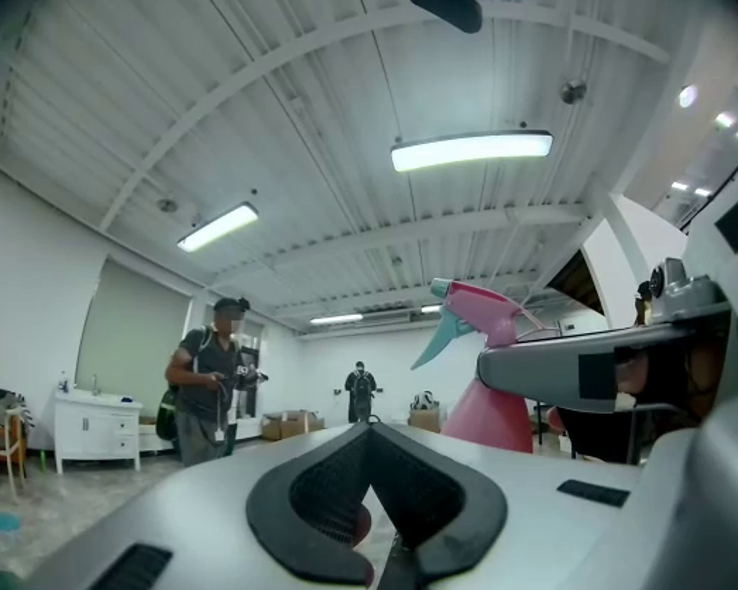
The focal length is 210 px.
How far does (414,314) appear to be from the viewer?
16.027 ft

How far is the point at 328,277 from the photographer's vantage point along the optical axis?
359.1 cm

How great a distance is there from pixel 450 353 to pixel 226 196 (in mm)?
4924

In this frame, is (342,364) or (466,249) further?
(342,364)

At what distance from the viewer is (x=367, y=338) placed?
17.118 feet

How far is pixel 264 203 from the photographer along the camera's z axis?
6.688 feet

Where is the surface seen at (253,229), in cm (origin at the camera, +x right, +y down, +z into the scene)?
(-139.8, -81.9, 237.5)

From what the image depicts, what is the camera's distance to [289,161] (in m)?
1.638

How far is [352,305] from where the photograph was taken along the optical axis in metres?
4.280

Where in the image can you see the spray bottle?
[488, 422]

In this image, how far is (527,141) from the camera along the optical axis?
3.690ft

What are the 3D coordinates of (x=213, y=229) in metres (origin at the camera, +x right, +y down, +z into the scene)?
(-1.529, -0.680, 1.814)

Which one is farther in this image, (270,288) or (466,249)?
(270,288)

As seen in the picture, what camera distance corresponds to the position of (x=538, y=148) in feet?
3.764

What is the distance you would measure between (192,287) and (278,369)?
9.019ft

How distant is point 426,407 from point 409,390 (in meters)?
0.663

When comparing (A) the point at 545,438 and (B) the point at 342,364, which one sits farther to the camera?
(B) the point at 342,364

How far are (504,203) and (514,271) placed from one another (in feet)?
6.063
